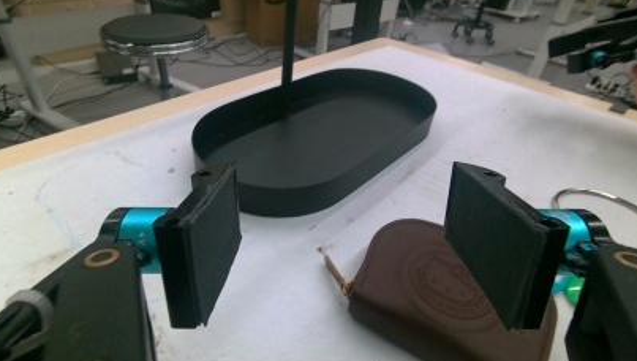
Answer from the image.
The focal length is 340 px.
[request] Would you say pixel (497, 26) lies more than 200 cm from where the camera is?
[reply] yes
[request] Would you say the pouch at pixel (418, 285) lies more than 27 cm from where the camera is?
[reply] no
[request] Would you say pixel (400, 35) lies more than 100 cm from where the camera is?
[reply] yes
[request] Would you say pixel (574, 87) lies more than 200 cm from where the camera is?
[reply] yes
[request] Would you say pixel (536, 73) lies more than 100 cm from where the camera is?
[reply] yes
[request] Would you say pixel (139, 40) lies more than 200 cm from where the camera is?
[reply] no
